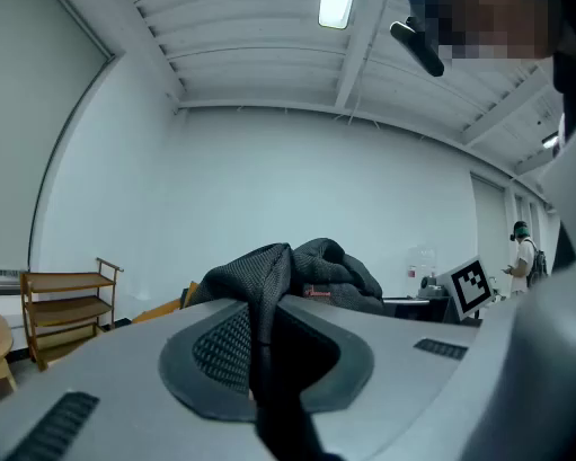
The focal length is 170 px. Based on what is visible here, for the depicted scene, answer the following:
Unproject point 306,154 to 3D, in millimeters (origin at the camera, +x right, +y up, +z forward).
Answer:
(188, 727, 1556)

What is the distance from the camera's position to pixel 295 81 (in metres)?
1.320

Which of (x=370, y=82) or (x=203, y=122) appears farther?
(x=203, y=122)

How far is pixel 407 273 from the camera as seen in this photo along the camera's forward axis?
1521 mm

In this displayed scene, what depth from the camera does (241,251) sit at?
1.480 m

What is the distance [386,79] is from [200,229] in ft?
7.470

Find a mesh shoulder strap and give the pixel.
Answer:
(267,338)

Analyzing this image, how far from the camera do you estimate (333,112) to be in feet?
4.869

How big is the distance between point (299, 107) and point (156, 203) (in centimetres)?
179.8

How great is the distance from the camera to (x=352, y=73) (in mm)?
1044

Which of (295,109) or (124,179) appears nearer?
(124,179)

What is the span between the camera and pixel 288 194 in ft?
5.017

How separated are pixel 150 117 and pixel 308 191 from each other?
170.8 cm

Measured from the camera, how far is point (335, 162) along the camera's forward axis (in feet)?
5.132

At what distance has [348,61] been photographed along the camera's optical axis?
0.956 metres

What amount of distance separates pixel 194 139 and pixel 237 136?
1.632ft

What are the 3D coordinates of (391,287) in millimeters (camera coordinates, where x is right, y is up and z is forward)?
(989, -556, 1516)

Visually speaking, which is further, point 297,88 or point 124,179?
point 297,88
